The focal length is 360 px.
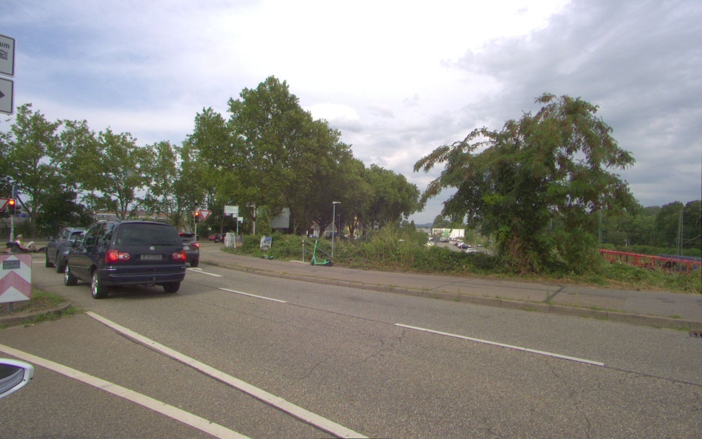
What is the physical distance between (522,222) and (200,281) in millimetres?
10420

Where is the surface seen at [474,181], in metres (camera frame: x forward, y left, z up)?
(12.79, -4.37, 1.53)

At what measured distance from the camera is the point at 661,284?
9557mm

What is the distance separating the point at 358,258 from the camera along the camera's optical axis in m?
16.5

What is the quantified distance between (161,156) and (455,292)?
64123mm

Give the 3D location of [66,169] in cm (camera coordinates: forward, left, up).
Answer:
(4250, 3372, 651)

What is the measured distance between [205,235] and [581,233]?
7179cm

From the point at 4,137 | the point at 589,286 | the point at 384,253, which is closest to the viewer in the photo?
the point at 589,286

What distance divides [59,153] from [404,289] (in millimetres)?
51662

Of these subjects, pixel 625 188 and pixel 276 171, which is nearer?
pixel 625 188

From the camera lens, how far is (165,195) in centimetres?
6291

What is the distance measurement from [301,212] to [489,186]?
45.4 metres

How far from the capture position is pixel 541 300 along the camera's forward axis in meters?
8.21

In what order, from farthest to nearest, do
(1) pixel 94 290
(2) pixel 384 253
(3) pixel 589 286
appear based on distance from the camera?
(2) pixel 384 253 > (3) pixel 589 286 > (1) pixel 94 290

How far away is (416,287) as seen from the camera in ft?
33.4

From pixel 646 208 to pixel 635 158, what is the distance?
1.38 m

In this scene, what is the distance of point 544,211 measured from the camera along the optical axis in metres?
11.0

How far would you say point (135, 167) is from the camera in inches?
1989

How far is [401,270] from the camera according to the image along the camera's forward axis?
552 inches

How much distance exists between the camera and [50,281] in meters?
10.2

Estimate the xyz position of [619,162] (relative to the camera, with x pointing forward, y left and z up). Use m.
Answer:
(9.19, -6.87, 1.56)

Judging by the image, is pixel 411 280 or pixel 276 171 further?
pixel 276 171
